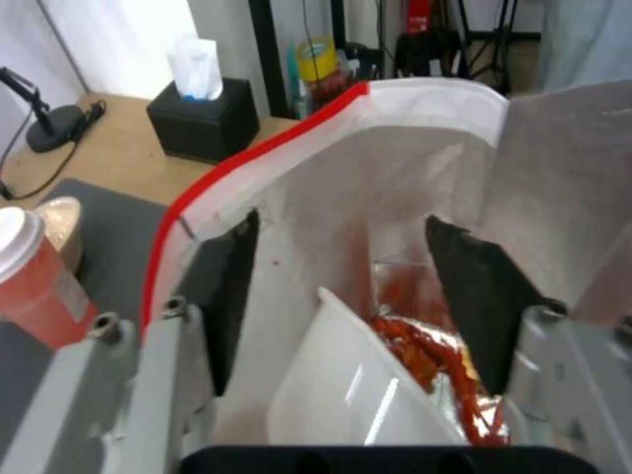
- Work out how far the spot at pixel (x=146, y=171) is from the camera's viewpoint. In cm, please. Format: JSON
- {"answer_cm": 73.5}
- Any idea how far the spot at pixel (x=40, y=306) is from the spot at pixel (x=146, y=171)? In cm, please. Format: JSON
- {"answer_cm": 39.8}
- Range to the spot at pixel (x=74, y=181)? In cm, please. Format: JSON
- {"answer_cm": 73.9}
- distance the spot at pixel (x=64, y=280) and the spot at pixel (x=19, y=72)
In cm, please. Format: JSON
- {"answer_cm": 95.6}
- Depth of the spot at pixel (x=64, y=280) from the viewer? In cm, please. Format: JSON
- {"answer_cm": 40.8}
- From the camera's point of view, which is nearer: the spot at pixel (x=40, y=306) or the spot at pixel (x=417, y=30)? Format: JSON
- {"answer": "spot at pixel (x=40, y=306)"}
